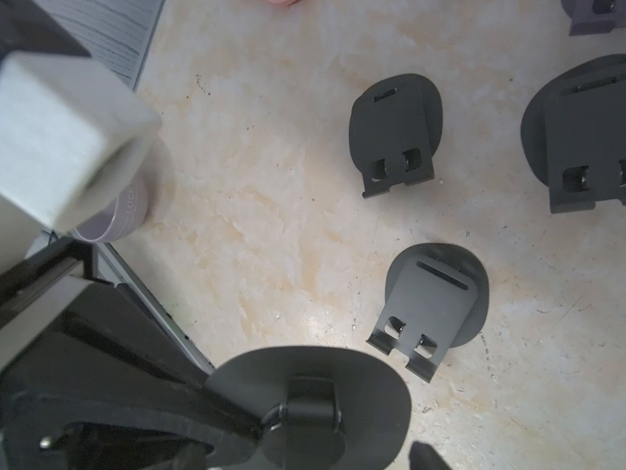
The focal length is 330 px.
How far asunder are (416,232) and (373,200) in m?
0.048

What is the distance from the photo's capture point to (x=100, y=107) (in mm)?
72

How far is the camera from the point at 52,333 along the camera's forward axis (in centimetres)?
9.4

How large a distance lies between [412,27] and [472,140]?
10.7cm

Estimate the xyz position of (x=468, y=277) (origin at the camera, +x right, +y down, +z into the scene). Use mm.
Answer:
(118, 31, 247)

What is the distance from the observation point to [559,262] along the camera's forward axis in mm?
237

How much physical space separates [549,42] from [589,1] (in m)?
0.028

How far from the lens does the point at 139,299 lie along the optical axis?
1.514 feet

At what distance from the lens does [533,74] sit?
25.2 cm

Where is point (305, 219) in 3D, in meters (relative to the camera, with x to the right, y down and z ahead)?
(-0.008, -0.013, 0.342)

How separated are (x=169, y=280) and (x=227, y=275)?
0.106 m

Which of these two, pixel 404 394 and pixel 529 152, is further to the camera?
pixel 529 152

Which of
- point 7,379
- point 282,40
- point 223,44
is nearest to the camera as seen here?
point 7,379

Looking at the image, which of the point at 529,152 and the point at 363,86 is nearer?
the point at 529,152

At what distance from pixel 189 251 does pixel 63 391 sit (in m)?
0.353

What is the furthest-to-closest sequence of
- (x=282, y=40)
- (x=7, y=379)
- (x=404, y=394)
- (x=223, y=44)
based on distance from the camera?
(x=223, y=44), (x=282, y=40), (x=404, y=394), (x=7, y=379)

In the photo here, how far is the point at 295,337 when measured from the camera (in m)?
0.344

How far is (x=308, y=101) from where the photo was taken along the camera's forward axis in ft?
1.132

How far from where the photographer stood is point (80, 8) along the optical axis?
484mm

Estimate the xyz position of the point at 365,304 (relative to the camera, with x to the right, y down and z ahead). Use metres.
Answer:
(0.050, 0.063, 0.307)

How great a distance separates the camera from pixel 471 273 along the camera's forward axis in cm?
25.3

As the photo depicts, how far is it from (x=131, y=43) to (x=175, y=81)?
0.130 m

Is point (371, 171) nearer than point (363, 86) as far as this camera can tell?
Yes
